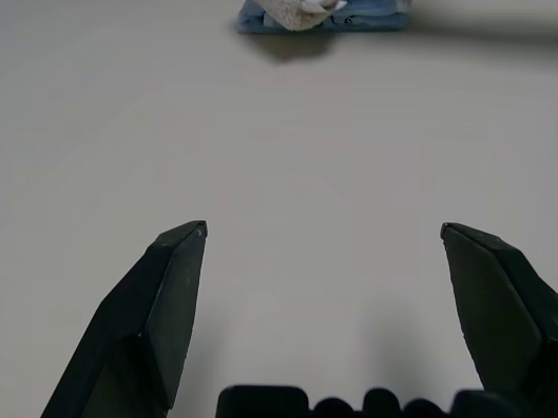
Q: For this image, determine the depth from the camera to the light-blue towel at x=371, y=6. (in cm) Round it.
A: 40 cm
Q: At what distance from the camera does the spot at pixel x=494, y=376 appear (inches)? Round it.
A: 3 in
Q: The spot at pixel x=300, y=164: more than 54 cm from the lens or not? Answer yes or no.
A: No
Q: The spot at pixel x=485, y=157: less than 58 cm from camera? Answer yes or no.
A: Yes
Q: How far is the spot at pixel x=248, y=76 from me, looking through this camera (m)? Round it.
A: 0.39 m
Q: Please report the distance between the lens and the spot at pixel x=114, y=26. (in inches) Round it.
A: 21 in
